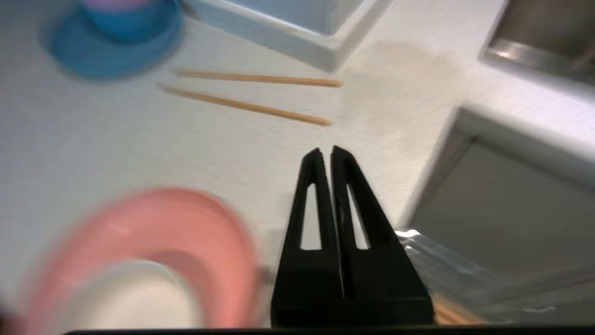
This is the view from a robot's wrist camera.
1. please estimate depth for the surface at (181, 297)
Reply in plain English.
I'd estimate 27.2cm.
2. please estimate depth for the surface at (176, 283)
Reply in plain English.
Its depth is about 27.6cm.
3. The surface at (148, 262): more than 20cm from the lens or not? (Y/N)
Y
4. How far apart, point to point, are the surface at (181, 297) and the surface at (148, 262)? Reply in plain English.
Approximately 4.5cm.
